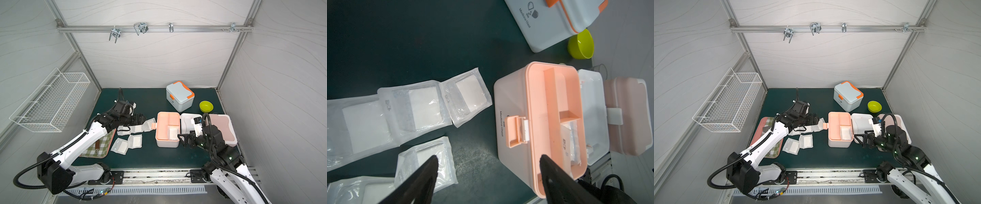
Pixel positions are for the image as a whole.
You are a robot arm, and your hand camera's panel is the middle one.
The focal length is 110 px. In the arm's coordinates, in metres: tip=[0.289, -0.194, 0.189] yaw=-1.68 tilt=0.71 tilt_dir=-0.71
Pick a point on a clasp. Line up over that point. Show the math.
Clasp: at (516, 131)
Spot straight below the gripper: (453, 130)
Offset right in the picture ≈ 0.083 m
Offset up in the picture ≈ 0.009 m
Picture right, in the arm's axes = (cos(yaw), sin(yaw)) = (cos(-1.68), sin(-1.68)) = (-0.109, -0.994)
Picture up, in the arm's axes = (-sin(yaw), cos(yaw)) = (0.994, -0.109)
Move = offset right · picture right + offset up · picture up = 0.083 · (-0.109, -0.994) + 0.009 · (0.994, -0.109) = (0.000, -0.083) m
New position = tip + move = (0.289, -0.194) + (0.000, -0.083) = (0.289, -0.277) m
Length of the move = √(0.000² + (-0.083)²) = 0.083 m
Lined up already (within 0.02 m)? 0.083 ≥ 0.02, so no
